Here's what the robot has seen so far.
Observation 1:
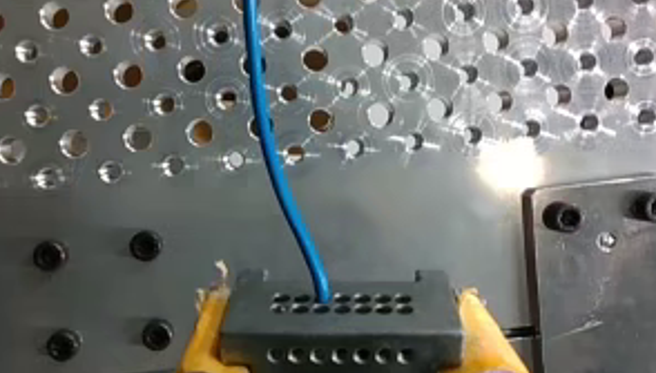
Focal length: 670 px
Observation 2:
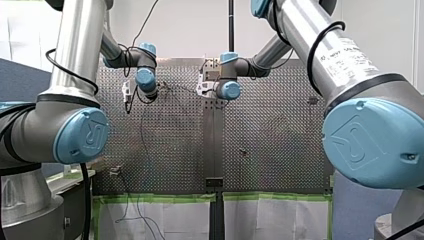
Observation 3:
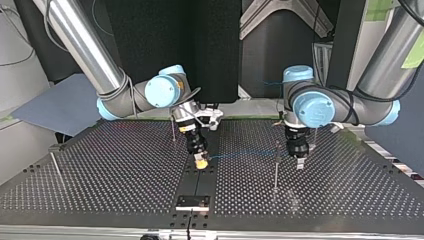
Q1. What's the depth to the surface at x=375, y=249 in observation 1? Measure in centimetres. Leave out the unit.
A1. 22.9

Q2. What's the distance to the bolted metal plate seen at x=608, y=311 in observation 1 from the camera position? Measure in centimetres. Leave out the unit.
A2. 23.1

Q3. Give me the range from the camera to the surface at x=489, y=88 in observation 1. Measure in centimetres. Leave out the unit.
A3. 22.7

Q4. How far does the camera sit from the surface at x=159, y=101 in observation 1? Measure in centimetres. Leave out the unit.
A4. 22.1

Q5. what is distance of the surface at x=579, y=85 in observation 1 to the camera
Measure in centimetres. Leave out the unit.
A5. 23.0

